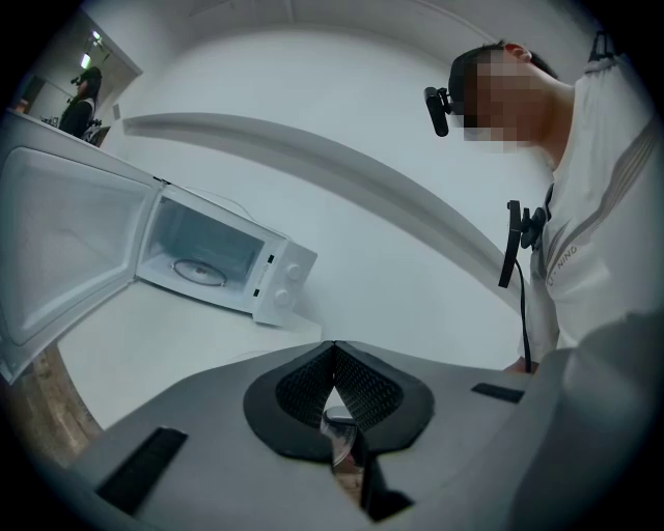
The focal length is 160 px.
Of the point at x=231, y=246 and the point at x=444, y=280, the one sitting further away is the point at x=444, y=280.
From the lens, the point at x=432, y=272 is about 738 millimeters away.
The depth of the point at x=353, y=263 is 732 millimeters.
